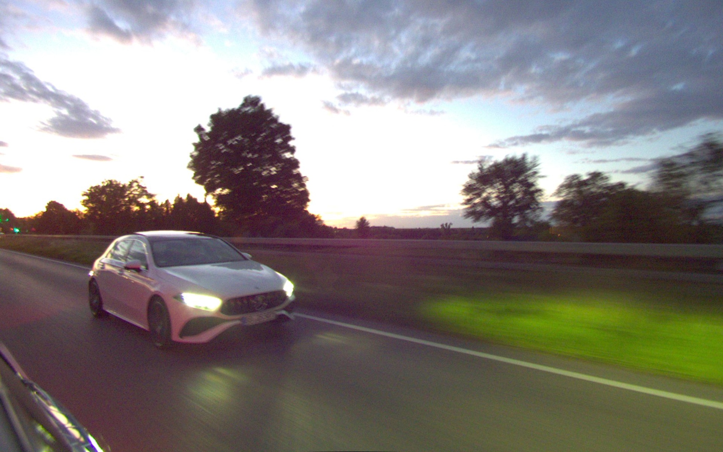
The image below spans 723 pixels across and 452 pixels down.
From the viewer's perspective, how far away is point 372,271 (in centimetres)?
797

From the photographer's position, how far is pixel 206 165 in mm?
32320

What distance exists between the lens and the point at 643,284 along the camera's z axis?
5101 mm

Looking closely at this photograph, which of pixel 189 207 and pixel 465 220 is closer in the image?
pixel 189 207

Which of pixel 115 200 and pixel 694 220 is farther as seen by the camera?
pixel 115 200

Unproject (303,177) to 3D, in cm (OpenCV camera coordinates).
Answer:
(-488, -434, 3522)

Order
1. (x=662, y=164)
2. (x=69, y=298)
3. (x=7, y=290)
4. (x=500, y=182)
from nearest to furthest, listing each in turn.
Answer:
(x=69, y=298), (x=7, y=290), (x=662, y=164), (x=500, y=182)

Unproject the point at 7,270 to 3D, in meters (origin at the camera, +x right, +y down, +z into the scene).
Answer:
(-13.73, 1.75, 14.81)

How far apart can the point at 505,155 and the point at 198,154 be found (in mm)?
47274

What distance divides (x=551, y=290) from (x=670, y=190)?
2700 cm

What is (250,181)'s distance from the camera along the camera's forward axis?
3107 centimetres

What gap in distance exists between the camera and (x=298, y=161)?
34.9 metres

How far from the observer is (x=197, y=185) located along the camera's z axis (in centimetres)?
3627

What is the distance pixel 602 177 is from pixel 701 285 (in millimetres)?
65818

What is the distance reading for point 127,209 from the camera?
57.9 metres

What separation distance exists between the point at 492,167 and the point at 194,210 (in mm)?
47240

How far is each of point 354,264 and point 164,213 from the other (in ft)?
228

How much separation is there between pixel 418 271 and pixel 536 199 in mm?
57277

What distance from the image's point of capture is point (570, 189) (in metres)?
62.2

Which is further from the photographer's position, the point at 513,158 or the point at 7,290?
the point at 513,158

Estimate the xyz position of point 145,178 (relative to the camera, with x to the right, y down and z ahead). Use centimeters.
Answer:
(-3430, -735, 6114)

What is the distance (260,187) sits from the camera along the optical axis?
103 feet

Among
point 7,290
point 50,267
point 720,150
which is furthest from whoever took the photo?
point 720,150
